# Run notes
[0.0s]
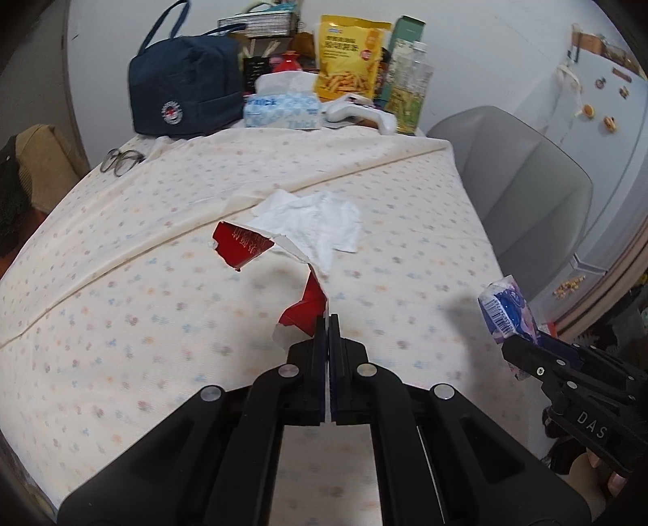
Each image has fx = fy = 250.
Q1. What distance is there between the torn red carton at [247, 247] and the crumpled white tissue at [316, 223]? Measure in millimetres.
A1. around 113 mm

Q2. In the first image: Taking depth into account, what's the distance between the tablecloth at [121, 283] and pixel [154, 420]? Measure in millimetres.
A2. around 130 mm

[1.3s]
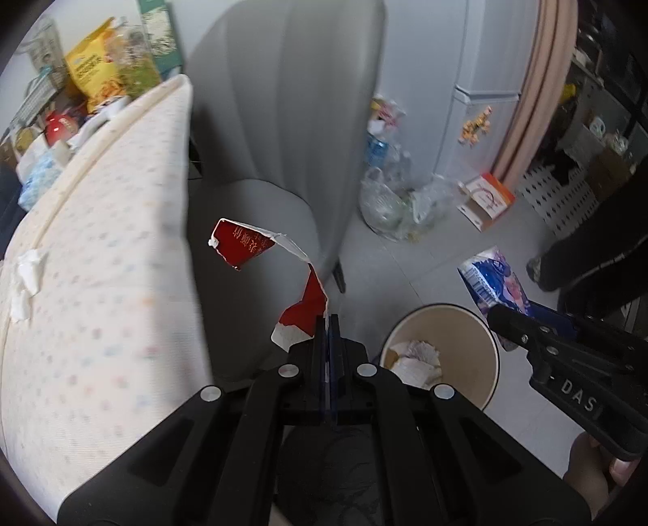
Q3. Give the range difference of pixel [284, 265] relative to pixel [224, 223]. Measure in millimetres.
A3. around 361 mm

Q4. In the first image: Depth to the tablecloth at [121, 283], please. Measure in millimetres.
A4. around 175 mm

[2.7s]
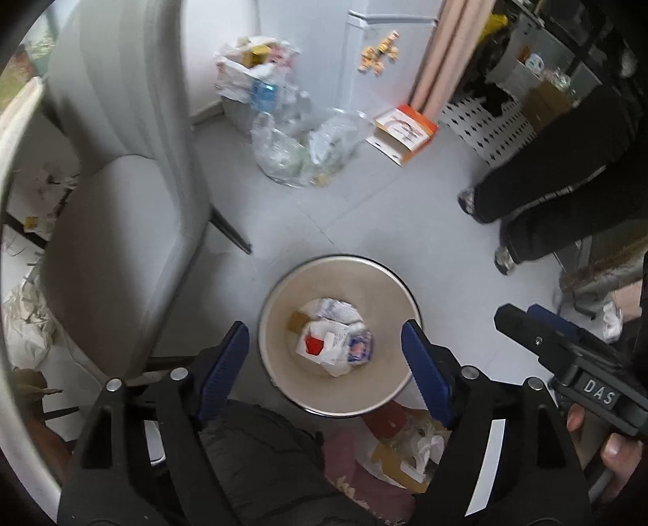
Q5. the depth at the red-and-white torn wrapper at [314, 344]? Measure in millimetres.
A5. around 530 mm

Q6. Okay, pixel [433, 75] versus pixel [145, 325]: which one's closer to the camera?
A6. pixel [145, 325]

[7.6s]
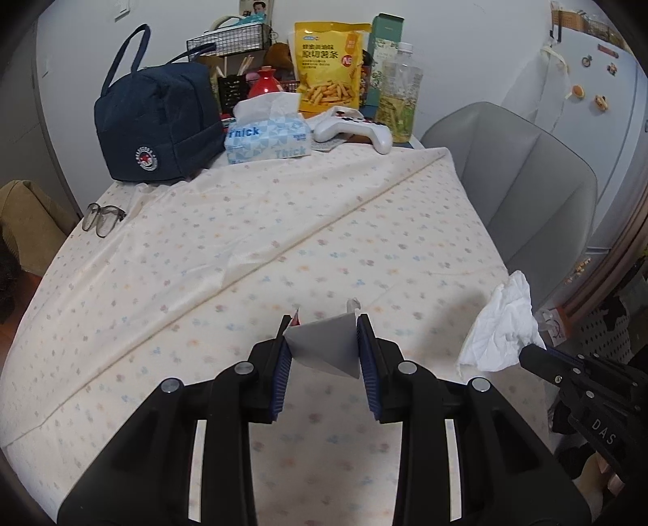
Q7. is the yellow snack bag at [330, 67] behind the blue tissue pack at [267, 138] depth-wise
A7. yes

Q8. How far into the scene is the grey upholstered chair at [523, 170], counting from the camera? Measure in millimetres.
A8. around 409 mm

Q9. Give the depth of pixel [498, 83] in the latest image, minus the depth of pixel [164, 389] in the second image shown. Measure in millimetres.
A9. 533 mm

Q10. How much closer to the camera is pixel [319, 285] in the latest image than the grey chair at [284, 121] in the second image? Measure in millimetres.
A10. 197 mm

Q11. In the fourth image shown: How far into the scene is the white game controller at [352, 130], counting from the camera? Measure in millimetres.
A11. around 433 mm

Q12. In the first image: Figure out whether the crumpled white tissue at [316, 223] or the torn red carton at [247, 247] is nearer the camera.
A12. the torn red carton

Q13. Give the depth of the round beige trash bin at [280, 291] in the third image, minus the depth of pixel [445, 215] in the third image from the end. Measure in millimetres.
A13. -674 mm

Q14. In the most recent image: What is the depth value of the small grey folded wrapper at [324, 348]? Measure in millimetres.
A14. around 96 mm

